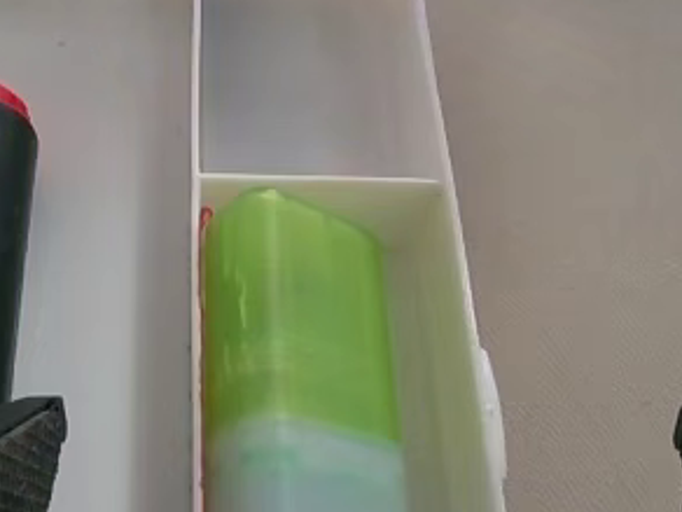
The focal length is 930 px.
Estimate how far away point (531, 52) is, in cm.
17.3
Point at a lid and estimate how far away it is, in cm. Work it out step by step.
Position in the image: (295, 277)
Opposite edges: (207, 316), (387, 313)
Size in the image = √((387 − 207)² + (316 − 313)²) = 180 px
True size ≈ 2.6 cm
Distance = focal length × true size ÷ size in the image = 930 × 2.6 ÷ 180 = 13.4 cm
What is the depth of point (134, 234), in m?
0.15
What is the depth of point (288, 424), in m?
0.12
